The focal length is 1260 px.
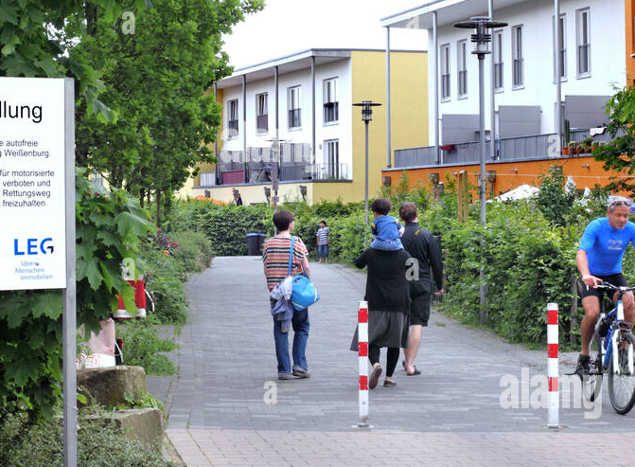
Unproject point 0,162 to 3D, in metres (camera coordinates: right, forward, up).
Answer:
(-1.56, 6.11, 0.35)

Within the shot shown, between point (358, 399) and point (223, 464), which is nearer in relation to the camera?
point (223, 464)

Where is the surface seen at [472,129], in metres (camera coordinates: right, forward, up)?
(6.05, 49.27, 4.07)

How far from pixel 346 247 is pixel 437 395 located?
1124 inches

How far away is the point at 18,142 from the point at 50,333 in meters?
1.05

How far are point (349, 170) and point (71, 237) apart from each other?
183 feet

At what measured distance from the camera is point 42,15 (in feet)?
21.5

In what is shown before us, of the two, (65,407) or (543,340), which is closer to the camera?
(65,407)

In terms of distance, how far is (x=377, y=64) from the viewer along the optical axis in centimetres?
6178

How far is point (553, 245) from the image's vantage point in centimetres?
1662

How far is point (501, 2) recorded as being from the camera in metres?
47.7

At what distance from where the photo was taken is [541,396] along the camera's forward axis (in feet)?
41.2

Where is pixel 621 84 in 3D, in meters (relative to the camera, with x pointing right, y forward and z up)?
(10.00, 41.69, 4.90)

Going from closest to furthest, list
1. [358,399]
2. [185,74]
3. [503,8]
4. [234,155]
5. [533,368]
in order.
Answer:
[358,399] < [533,368] < [185,74] < [503,8] < [234,155]

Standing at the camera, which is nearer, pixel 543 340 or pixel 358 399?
pixel 358 399

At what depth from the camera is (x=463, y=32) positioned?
2007 inches

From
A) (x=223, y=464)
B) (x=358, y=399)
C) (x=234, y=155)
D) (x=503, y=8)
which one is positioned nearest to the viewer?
(x=223, y=464)

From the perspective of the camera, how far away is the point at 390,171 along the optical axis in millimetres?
53309

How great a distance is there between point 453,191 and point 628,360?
2247cm

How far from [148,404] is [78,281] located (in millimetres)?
3130

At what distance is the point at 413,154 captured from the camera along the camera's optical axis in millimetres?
52037

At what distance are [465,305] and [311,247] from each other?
2956cm

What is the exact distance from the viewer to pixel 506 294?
17866mm
